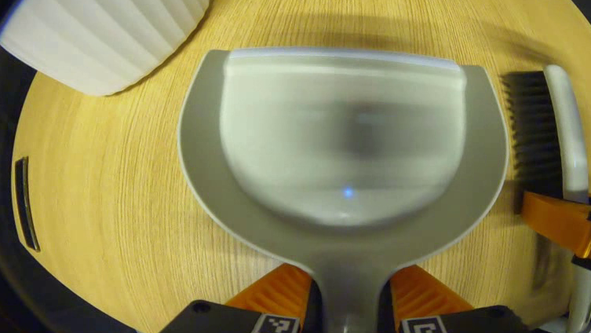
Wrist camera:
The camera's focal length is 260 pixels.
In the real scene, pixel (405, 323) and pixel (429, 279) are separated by 0.040 metres, point to point.
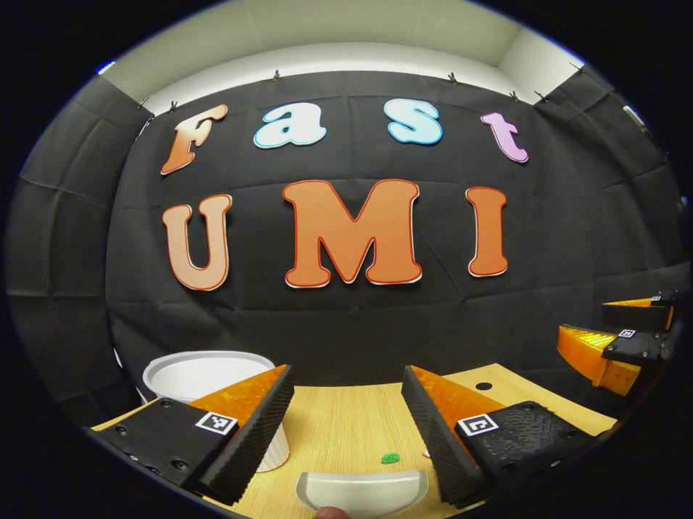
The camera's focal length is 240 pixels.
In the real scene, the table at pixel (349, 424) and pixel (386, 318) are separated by 0.294 metres, point to point.
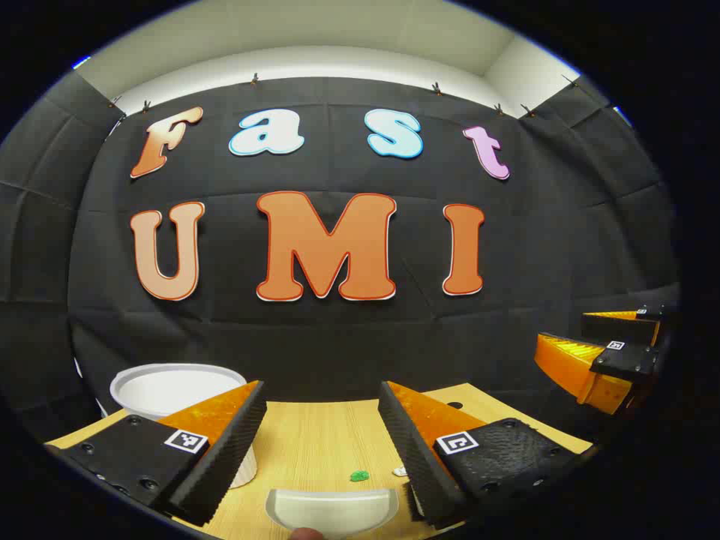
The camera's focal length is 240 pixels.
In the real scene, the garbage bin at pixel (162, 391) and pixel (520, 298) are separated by 0.934 metres, point to point.
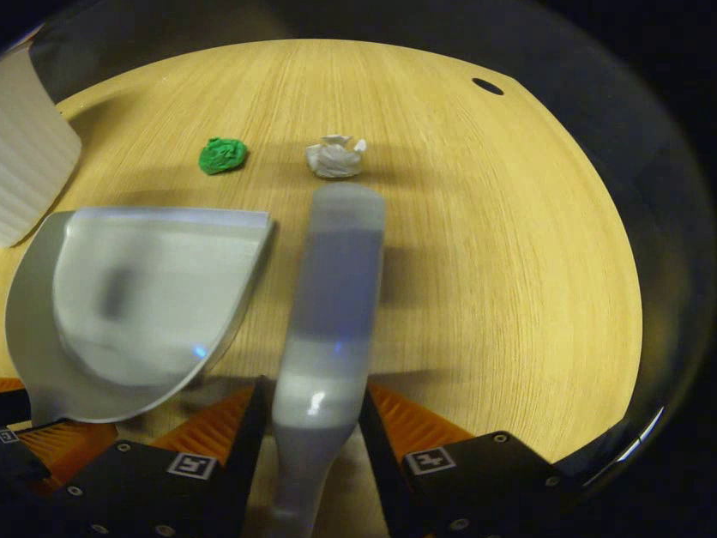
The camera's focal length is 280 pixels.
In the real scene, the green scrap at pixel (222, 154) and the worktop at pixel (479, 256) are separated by 0.192 metres, point to point.
